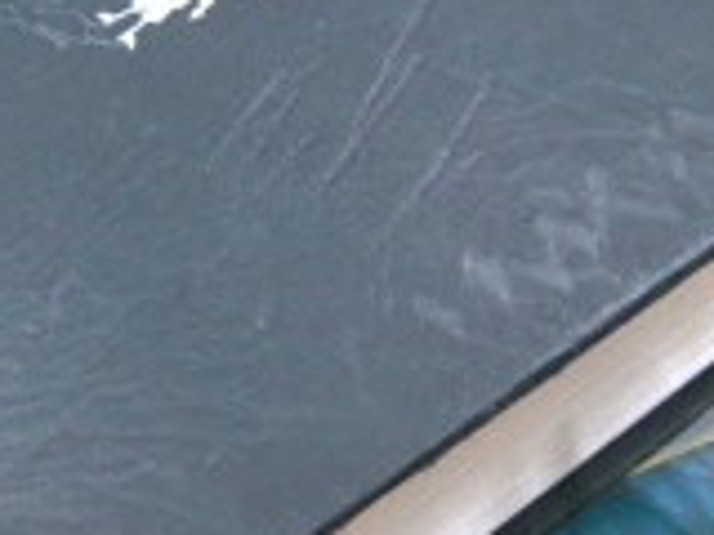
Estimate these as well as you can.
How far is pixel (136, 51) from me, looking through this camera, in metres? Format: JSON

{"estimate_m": 0.124}

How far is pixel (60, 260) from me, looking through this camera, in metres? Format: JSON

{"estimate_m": 0.099}

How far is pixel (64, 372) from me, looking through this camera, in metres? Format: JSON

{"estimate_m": 0.091}

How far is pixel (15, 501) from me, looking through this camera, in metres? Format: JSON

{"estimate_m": 0.092}

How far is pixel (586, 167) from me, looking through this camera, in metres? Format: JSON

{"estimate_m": 0.112}

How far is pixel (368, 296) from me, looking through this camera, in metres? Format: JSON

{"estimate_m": 0.106}

